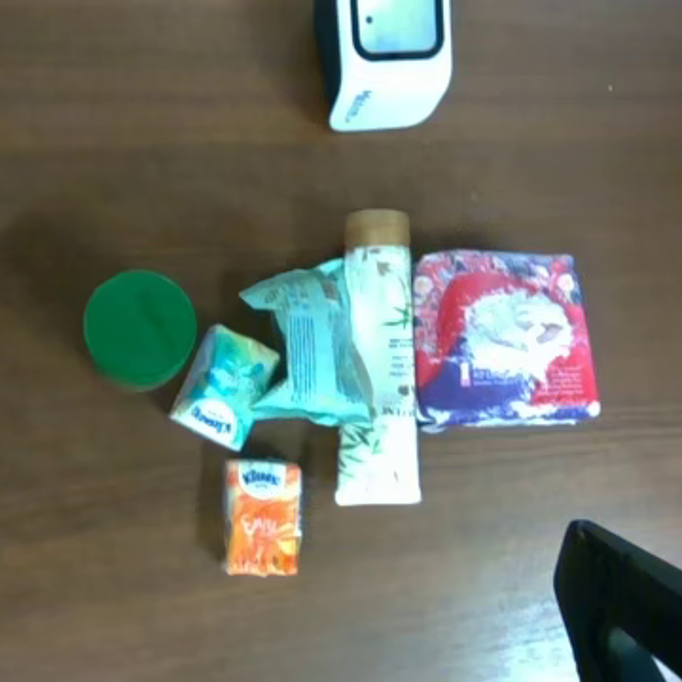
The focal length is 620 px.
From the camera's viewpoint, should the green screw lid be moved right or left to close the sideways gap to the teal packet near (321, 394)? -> right
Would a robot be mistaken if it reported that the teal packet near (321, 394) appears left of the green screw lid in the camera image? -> yes
